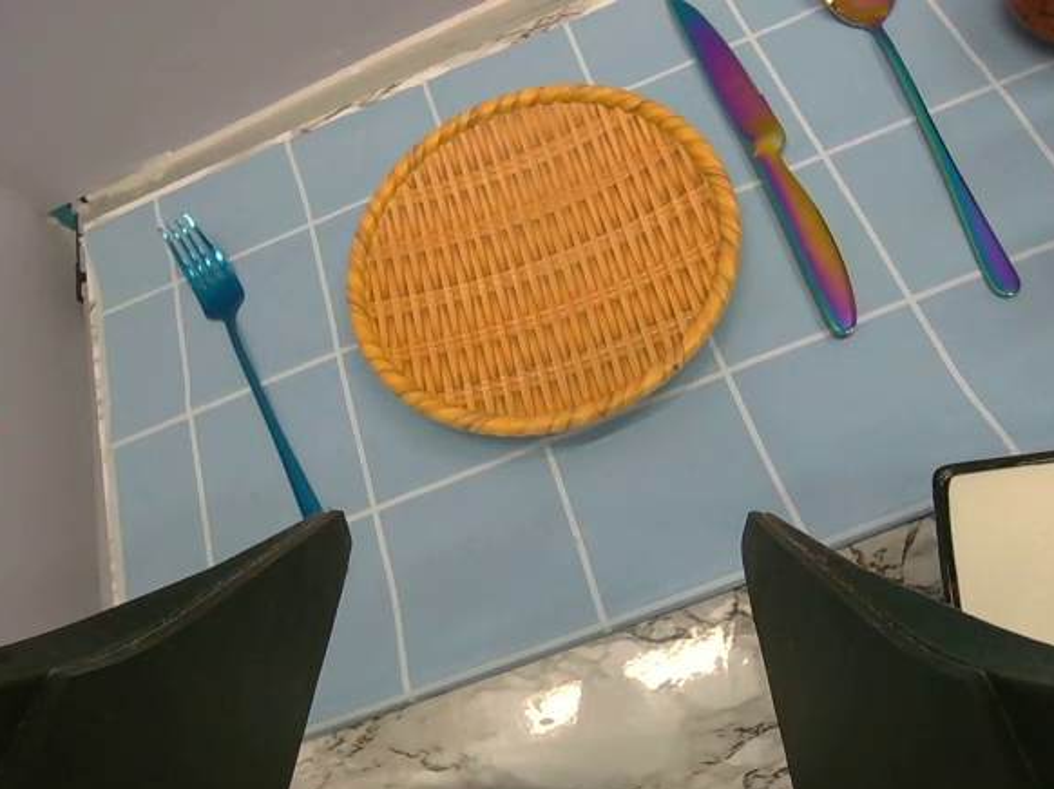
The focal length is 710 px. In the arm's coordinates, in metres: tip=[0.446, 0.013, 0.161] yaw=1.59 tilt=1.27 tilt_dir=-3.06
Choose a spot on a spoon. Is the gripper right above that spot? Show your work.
Spoon: at (969, 209)
Going straight down, the gripper lands at: (634, 621)
Offset right in the picture: about 0.151 m
Offset up in the picture: about 0.165 m
Picture right, in the arm's axes = (cos(yaw), sin(yaw)) = (cos(1.59), sin(1.59)) = (-0.019, 1.000)
Picture up, in the arm's axes = (-sin(yaw), cos(yaw)) = (-1.000, -0.019)
Move = offset right * picture right + offset up * picture up = 0.151 * (-0.019, 1.000) + 0.165 * (-1.000, -0.019) = (-0.168, 0.148) m
Target = tip + move = (0.446, 0.013) + (-0.168, 0.148) = (0.278, 0.161) m
Length of the move = sqrt((-0.168)^2 + 0.148^2) = 0.224 m
Lined up (within 0.02 m)? 0.224 >= 0.02, so no
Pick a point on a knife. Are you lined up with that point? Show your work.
Knife: at (808, 234)
Going straight down, the gripper lands at: (634, 621)
Offset right in the picture: about 0.084 m
Offset up in the picture: about 0.160 m
Picture right, in the arm's axes = (cos(yaw), sin(yaw)) = (cos(1.59), sin(1.59)) = (-0.019, 1.000)
Picture up, in the arm's axes = (-sin(yaw), cos(yaw)) = (-1.000, -0.019)
Move = offset right * picture right + offset up * picture up = 0.084 * (-0.019, 1.000) + 0.160 * (-1.000, -0.019) = (-0.162, 0.081) m
Target = tip + move = (0.446, 0.013) + (-0.162, 0.081) = (0.284, 0.094) m
Length of the move = sqrt((-0.162)^2 + 0.081^2) = 0.181 m
Lined up (within 0.02 m)? 0.181 >= 0.02, so no
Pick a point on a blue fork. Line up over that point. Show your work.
Blue fork: at (209, 270)
Going straight down, the gripper lands at: (634, 621)
Offset right in the picture: about -0.208 m
Offset up in the picture: about 0.178 m
Picture right, in the arm's axes = (cos(yaw), sin(yaw)) = (cos(1.59), sin(1.59)) = (-0.019, 1.000)
Picture up, in the arm's axes = (-sin(yaw), cos(yaw)) = (-1.000, -0.019)
Move = offset right * picture right + offset up * picture up = -0.208 * (-0.019, 1.000) + 0.178 * (-1.000, -0.019) = (-0.174, -0.211) m
Target = tip + move = (0.446, 0.013) + (-0.174, -0.211) = (0.272, -0.198) m
Length of the move = sqrt((-0.174)^2 + (-0.211)^2) = 0.273 m
Lined up before moving (within 0.02 m)? 0.273 >= 0.02, so no
